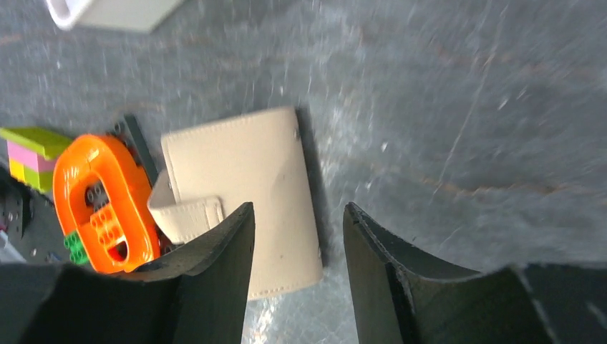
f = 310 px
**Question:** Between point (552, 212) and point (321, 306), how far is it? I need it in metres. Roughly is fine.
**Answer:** approx. 0.14 metres

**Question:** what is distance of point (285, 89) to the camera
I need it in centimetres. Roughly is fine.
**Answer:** approx. 19 centimetres

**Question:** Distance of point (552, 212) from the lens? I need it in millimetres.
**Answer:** approx. 137 millimetres

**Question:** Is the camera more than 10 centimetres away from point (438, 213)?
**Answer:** yes

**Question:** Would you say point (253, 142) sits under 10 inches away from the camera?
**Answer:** yes

